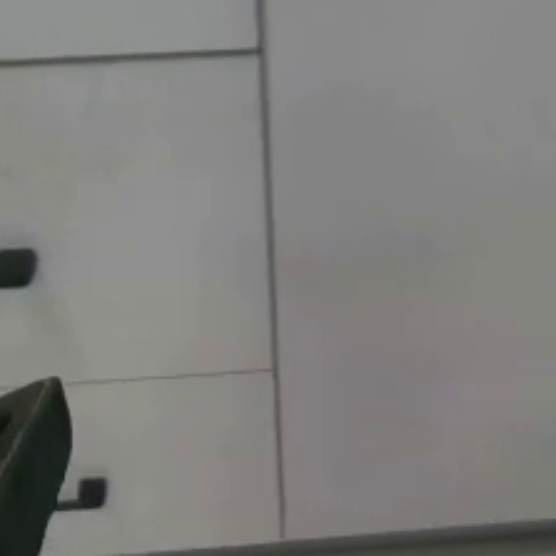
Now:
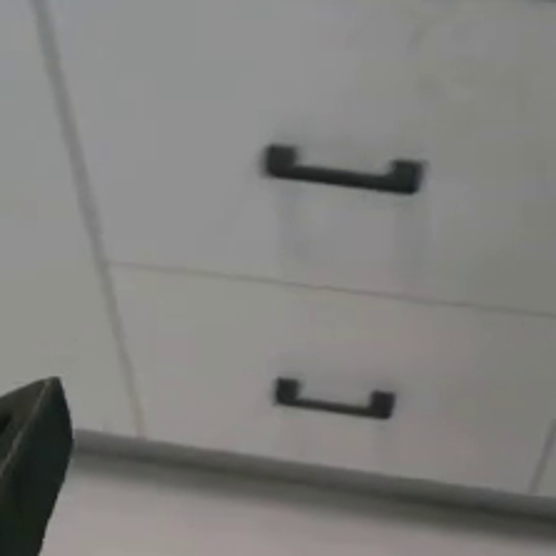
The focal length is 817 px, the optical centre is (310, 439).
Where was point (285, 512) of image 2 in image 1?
out of view
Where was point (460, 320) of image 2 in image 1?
[140, 396]
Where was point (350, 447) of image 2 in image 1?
[82, 537]
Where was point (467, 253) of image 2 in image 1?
[118, 330]
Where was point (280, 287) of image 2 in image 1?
out of view
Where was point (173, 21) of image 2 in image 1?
out of view
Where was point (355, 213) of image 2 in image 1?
out of view
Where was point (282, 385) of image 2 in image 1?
out of view
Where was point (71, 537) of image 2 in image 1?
out of view
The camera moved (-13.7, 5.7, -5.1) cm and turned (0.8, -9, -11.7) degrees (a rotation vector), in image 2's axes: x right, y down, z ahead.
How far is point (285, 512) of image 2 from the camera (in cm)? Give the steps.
Same point in image 1: out of view, so can't triangulate
Depth ≈ 87.5 cm
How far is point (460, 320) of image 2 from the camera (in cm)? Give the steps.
Same point in image 1: (140, 396)
Lens distortion: small
Corrected for the turn = (140, 396) rotated by (-0.8, 9, 11.7) degrees = (281, 388)
Parallax in x = 281 - 460 = -179 px
Pixels from centre = 281 - 310 = -29 px
Depth = (focal length * move right - pixels from centre * move ahead) / parallax = (817 * (-13.7) - (-29) * (-5.1)) / (-179) = (-11192.9 - 147.9) / (-179) = -11340.8 / (-179) = 63.4 cm
